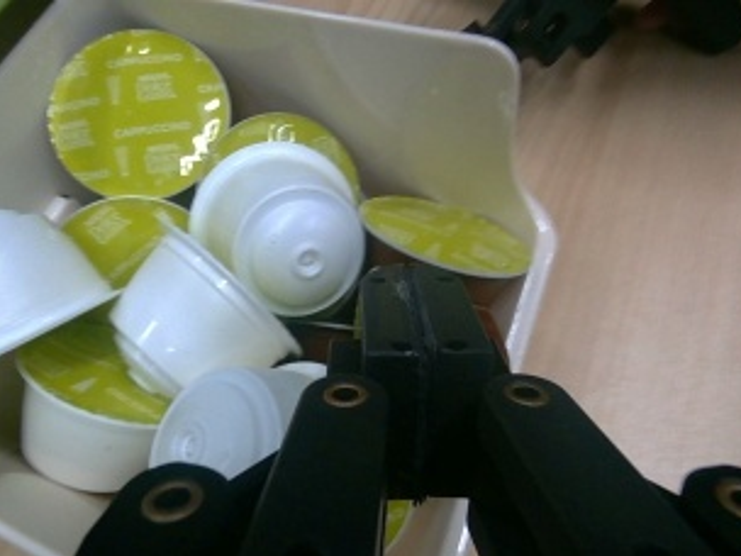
Does the yellow-green lid located at [137, 108] measure wider than 9 cm across?
A) Yes
B) No
B) No

What's the distance from my viewpoint to the yellow-green lid located at [137, 108]?
A) 2.2 cm
B) 8.2 cm
C) 15.6 cm
D) 4.3 cm
C) 15.6 cm

